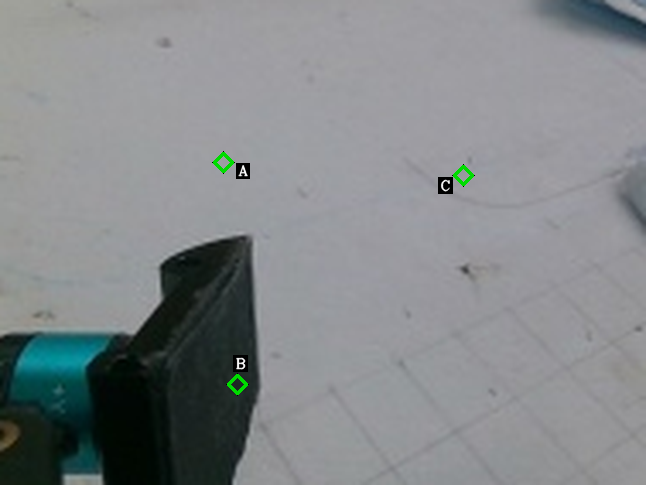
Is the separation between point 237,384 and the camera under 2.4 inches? no
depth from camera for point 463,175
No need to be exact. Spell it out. ten inches
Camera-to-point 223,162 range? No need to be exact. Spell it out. ten inches
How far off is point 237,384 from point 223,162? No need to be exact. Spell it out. six inches
